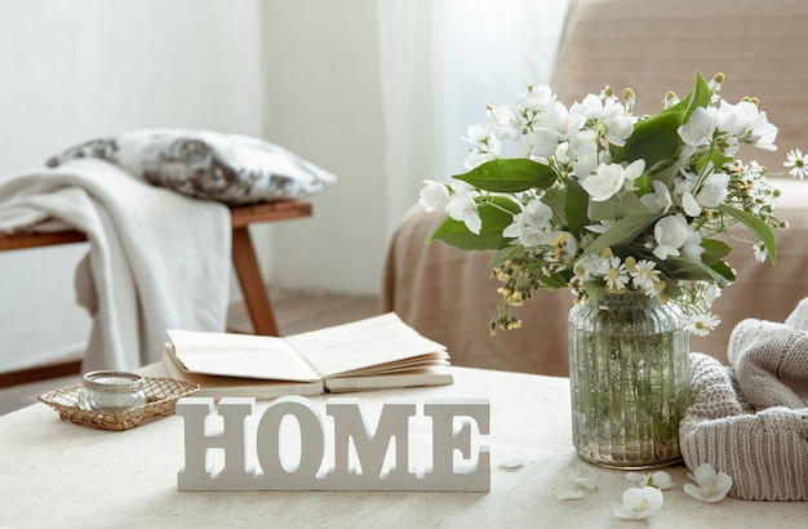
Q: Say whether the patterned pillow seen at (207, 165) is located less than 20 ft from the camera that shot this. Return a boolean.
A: true
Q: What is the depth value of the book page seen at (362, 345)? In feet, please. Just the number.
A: 6.3
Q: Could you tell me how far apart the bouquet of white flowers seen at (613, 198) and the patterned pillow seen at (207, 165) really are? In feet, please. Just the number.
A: 4.5
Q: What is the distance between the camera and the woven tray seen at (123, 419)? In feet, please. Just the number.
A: 5.7
